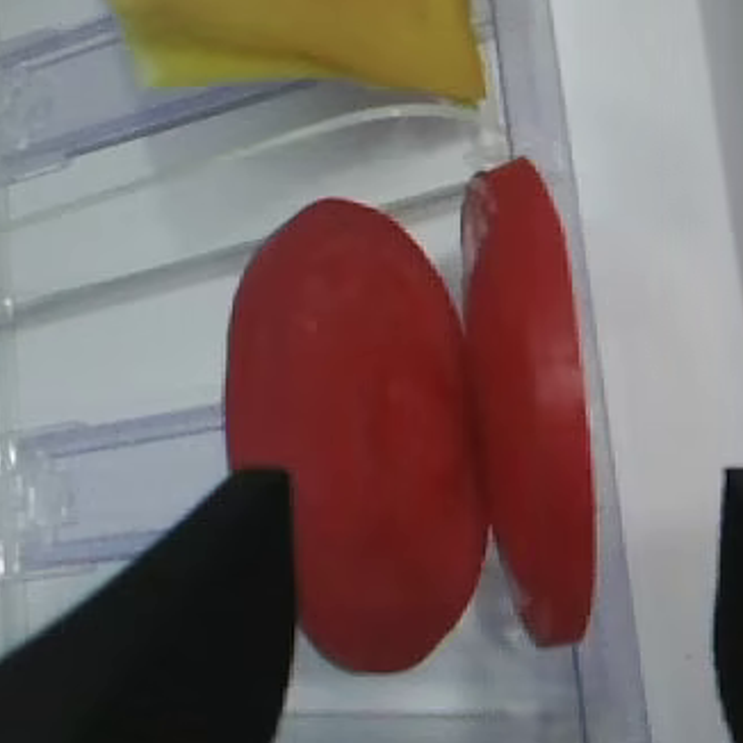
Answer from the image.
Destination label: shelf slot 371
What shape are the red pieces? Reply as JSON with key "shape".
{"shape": "oval"}
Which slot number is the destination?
Slot 371
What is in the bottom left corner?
It is a black finger of the gripper.
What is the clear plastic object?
It looks like a see-through plastic tray or container.
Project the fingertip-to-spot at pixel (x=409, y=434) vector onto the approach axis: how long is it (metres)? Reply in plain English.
0.083 metres along the approach axis.
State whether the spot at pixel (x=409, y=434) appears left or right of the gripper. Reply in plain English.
left
